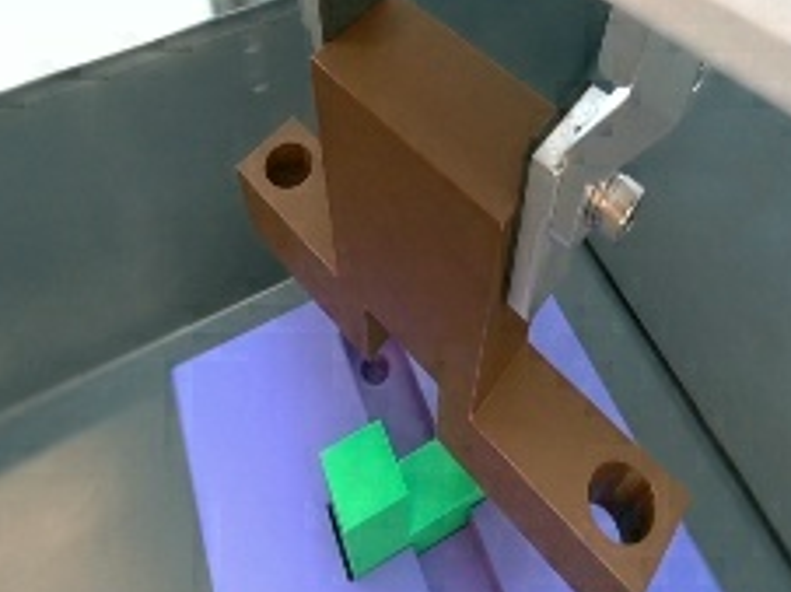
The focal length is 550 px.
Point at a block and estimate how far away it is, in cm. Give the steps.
Pixel: (369, 488)
Opposite edges: (333, 508), (407, 489)
Size in the image = sqrt((407 - 333)^2 + (508 - 489)^2) = 76 px
Actual size ≈ 3.2 cm
Distance = focal length * actual size / size in the image = 550 * 3.2 / 76 = 23.2 cm
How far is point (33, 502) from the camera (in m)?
0.340
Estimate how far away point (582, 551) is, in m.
0.154
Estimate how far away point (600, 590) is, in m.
0.157
